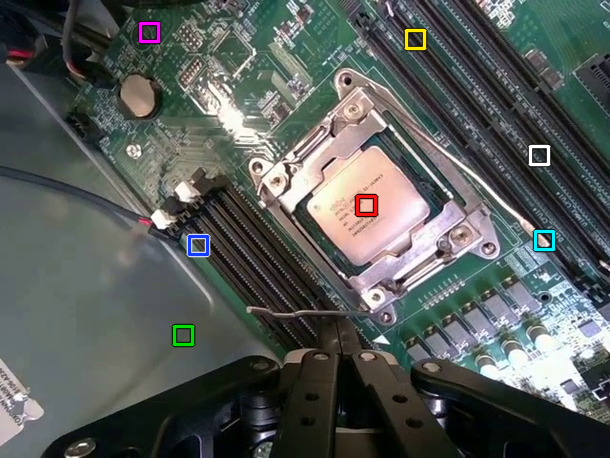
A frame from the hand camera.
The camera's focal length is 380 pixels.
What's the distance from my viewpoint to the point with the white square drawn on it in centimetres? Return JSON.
{"answer_cm": 14.7}
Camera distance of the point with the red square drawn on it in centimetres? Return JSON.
{"answer_cm": 16.4}
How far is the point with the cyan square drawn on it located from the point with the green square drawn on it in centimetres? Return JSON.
{"answer_cm": 15.9}
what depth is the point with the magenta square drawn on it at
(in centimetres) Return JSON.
{"answer_cm": 18.0}
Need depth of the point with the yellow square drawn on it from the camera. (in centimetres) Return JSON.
{"answer_cm": 14.8}
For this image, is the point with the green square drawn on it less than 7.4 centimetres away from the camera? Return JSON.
{"answer": false}
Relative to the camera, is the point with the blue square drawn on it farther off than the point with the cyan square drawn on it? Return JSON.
{"answer": true}
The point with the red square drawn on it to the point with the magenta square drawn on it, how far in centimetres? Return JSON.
{"answer_cm": 13.5}
